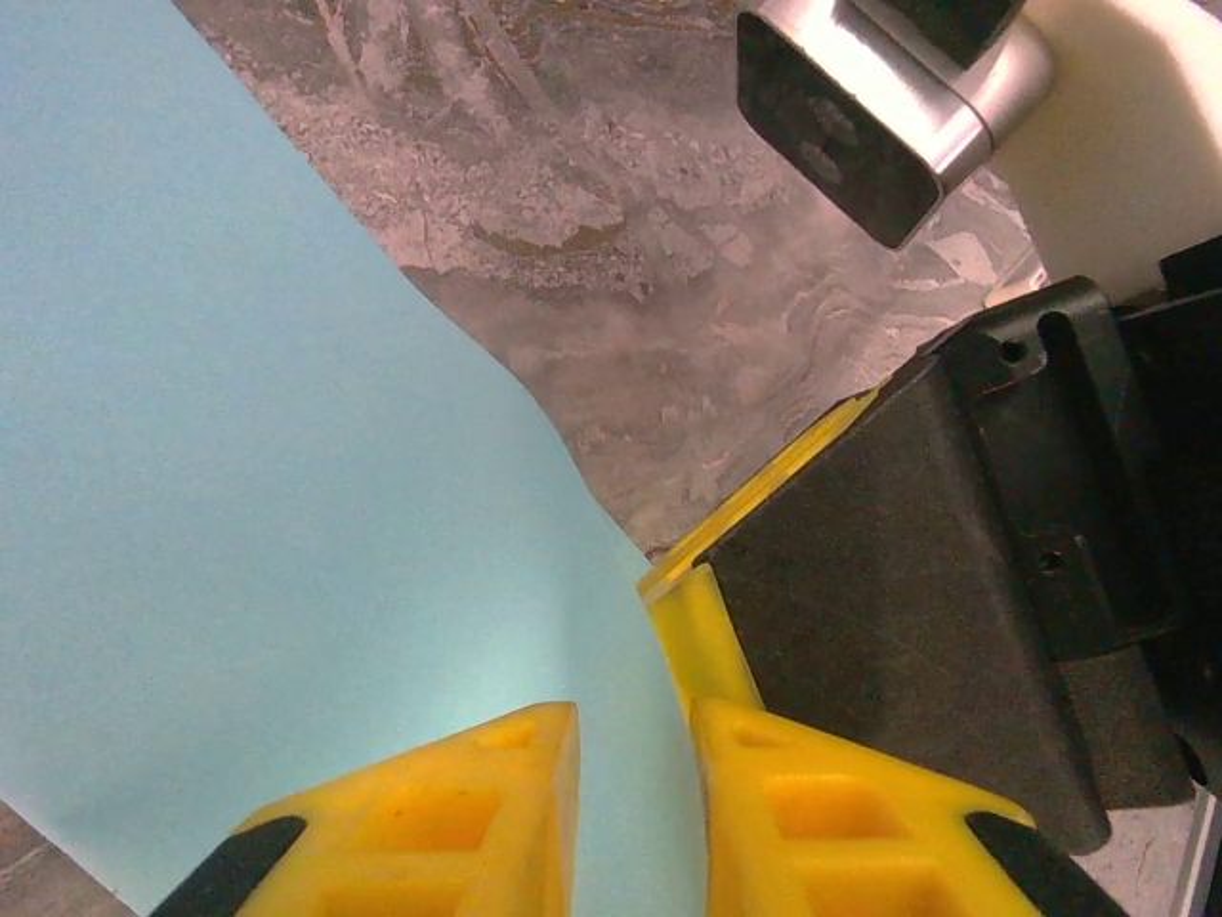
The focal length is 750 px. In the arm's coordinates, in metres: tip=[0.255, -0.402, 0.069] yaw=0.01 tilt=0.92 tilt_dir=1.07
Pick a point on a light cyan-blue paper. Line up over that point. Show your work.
Light cyan-blue paper: at (308, 545)
Where the gripper would land: (479, 730)
Offset right in the picture ≈ -0.033 m
Offset up in the picture ≈ 0.029 m
Picture right, in the arm's axes = (cos(yaw), sin(yaw)) = (cos(0.01), sin(0.01)) = (1.000, 0.010)
Picture up, in the arm's axes = (-sin(yaw), cos(yaw)) = (-0.010, 1.000)
Move = offset right × picture right + offset up × picture up = -0.033 × (1.000, 0.010) + 0.029 × (-0.010, 1.000) = (-0.033, 0.029) m
Goal = tip + move = (0.255, -0.402) + (-0.033, 0.029) = (0.222, -0.373) m
Length of the move = √((-0.033)² + 0.029²) = 0.044 m
Lined up before moving (within 0.02 m)? 0.044 ≥ 0.02, so no
